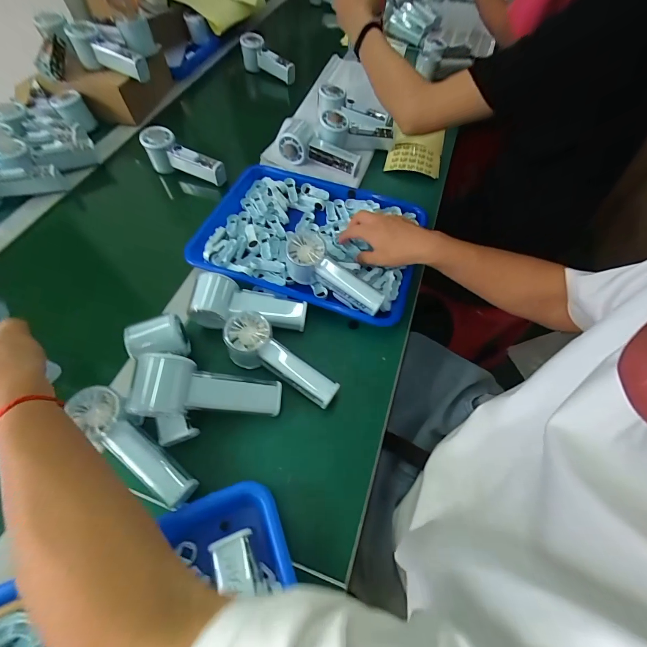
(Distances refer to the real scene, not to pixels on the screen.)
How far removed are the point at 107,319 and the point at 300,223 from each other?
87.8 cm

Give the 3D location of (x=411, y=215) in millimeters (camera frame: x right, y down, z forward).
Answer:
(148, -182, 527)

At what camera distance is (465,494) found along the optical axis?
0.315 m

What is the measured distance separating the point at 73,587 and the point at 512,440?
354 mm

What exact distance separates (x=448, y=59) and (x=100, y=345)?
4.285ft

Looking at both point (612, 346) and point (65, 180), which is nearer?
point (612, 346)

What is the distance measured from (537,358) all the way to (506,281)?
1.021m

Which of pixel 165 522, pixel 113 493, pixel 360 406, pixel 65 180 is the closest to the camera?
pixel 113 493

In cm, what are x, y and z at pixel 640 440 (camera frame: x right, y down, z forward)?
(18.5, 6.8, 18.3)

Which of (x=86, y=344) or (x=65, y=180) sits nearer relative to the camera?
(x=65, y=180)

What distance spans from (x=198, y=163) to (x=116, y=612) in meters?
0.597

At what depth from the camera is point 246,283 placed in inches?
17.50

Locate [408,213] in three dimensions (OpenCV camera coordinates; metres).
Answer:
(0.143, -0.186, 0.528)

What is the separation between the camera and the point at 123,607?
14.9cm

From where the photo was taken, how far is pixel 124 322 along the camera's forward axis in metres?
1.090

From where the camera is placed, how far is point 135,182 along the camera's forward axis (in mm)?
806

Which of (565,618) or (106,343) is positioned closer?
(565,618)

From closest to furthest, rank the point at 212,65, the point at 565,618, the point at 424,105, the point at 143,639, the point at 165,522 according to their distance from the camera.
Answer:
the point at 565,618 < the point at 143,639 < the point at 165,522 < the point at 424,105 < the point at 212,65

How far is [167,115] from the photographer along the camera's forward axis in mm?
802

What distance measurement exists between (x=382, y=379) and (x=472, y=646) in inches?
11.41

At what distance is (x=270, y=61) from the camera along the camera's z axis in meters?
0.720

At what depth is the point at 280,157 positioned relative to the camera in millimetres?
594

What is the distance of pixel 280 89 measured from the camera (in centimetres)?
75.7
